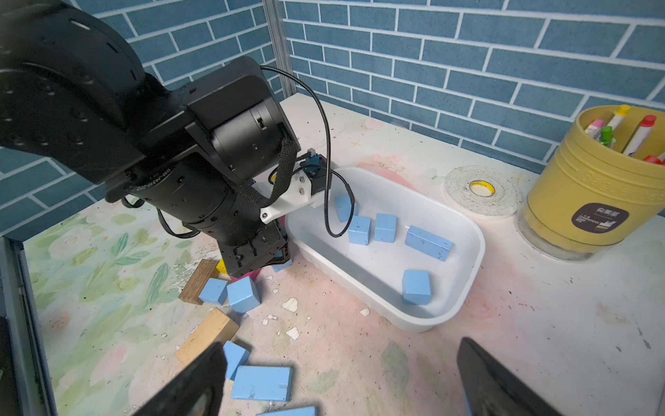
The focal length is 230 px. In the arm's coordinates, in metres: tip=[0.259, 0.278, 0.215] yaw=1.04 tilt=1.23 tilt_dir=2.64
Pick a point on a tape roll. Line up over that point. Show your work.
Tape roll: at (495, 201)
Where the gripper would land: (352, 414)
Error right in the image: about 0.256 m
Error up in the image: about 0.266 m
Image right, in the arm's axes = (cos(yaw), sin(yaw)) = (cos(1.04), sin(1.04)) = (0.506, 0.862)
Image up, in the arm's axes = (-sin(yaw), cos(yaw)) = (-0.862, 0.506)
Move = error right * image right + error up * image up = 0.256 * (0.506, 0.862) + 0.266 * (-0.862, 0.506) = (-0.100, 0.355) m
Goal = tip + move = (0.259, 0.278) + (-0.100, 0.355) = (0.159, 0.633) m
Distance to move = sqrt((-0.100)^2 + 0.355^2) = 0.369 m
Lined up to begin with (within 0.02 m)? 0.369 >= 0.02, so no
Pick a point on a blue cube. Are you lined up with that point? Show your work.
Blue cube: at (416, 291)
Where the gripper would land: (352, 414)
Error right in the image: about 0.085 m
Error up in the image: about 0.108 m
Image right, in the arm's axes = (cos(yaw), sin(yaw)) = (cos(1.04), sin(1.04)) = (0.506, 0.862)
Image up, in the arm's axes = (-sin(yaw), cos(yaw)) = (-0.862, 0.506)
Move = error right * image right + error up * image up = 0.085 * (0.506, 0.862) + 0.108 * (-0.862, 0.506) = (-0.050, 0.128) m
Goal = tip + move = (0.259, 0.278) + (-0.050, 0.128) = (0.209, 0.406) m
Distance to move = sqrt((-0.050)^2 + 0.128^2) = 0.137 m
Lined up (within 0.02 m)? 0.137 >= 0.02, so no
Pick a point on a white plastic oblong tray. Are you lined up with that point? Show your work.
White plastic oblong tray: at (368, 269)
Where the gripper would land: (352, 414)
Error right in the image: about 0.030 m
Error up in the image: about 0.156 m
Image right, in the arm's axes = (cos(yaw), sin(yaw)) = (cos(1.04), sin(1.04)) = (0.506, 0.862)
Image up, in the arm's axes = (-sin(yaw), cos(yaw)) = (-0.862, 0.506)
Move = error right * image right + error up * image up = 0.030 * (0.506, 0.862) + 0.156 * (-0.862, 0.506) = (-0.119, 0.105) m
Goal = tip + move = (0.259, 0.278) + (-0.119, 0.105) = (0.140, 0.383) m
Distance to move = sqrt((-0.119)^2 + 0.105^2) = 0.159 m
Lined up (within 0.02 m)? 0.159 >= 0.02, so no
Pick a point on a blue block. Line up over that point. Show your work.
Blue block: at (262, 383)
Where the gripper would land: (352, 414)
Error right in the image: about -0.097 m
Error up in the image: about 0.023 m
Image right, in the arm's axes = (cos(yaw), sin(yaw)) = (cos(1.04), sin(1.04)) = (0.506, 0.862)
Image up, in the arm's axes = (-sin(yaw), cos(yaw)) = (-0.862, 0.506)
Move = error right * image right + error up * image up = -0.097 * (0.506, 0.862) + 0.023 * (-0.862, 0.506) = (-0.069, -0.072) m
Goal = tip + move = (0.259, 0.278) + (-0.069, -0.072) = (0.190, 0.206) m
Distance to move = sqrt((-0.069)^2 + (-0.072)^2) = 0.100 m
Lined up to begin with (within 0.02 m)? 0.100 >= 0.02, so no
